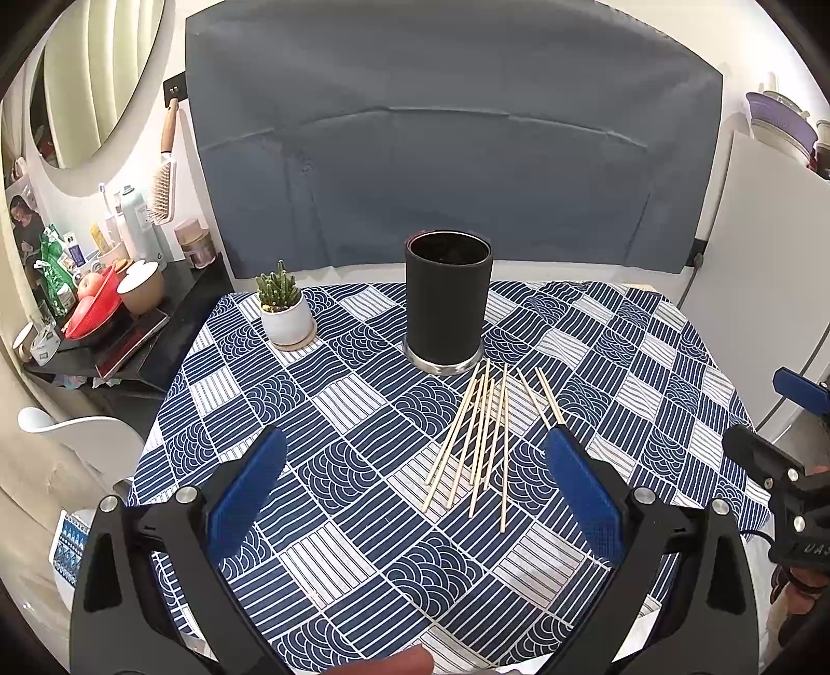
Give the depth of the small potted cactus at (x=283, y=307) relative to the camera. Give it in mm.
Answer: 443
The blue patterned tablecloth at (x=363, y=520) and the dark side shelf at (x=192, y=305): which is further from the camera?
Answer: dark side shelf
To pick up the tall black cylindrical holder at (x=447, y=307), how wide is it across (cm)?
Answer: 10.2
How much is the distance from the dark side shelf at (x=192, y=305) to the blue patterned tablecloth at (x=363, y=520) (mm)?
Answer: 497
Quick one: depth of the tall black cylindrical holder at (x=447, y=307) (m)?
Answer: 0.373
